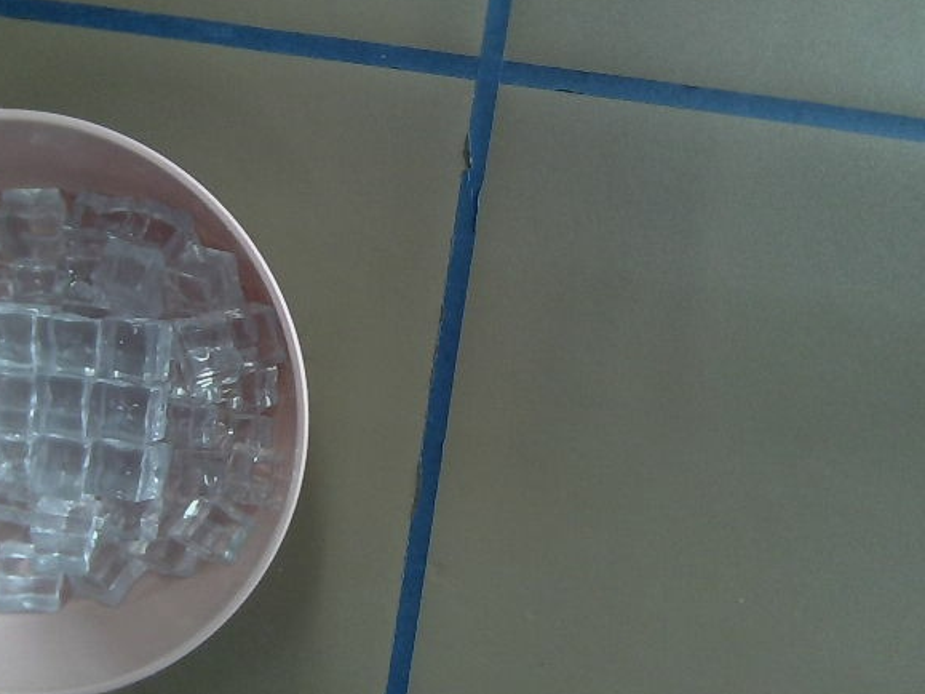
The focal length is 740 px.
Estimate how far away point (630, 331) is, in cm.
33.6
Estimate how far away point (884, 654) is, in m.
0.344
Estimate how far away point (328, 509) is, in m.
0.345
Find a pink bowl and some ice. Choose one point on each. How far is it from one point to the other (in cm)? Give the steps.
Pink bowl: pixel (82, 651), depth ≈ 28.2 cm
Ice: pixel (24, 579), depth ≈ 29.7 cm
Gap across the image ≈ 3.8 cm
Depth gap = 29.7 − 28.2 = 1.5 cm
Straight-line distance = √(gap across the image² + depth gap²) = √(3.8² + 1.5²) = 4.1 cm
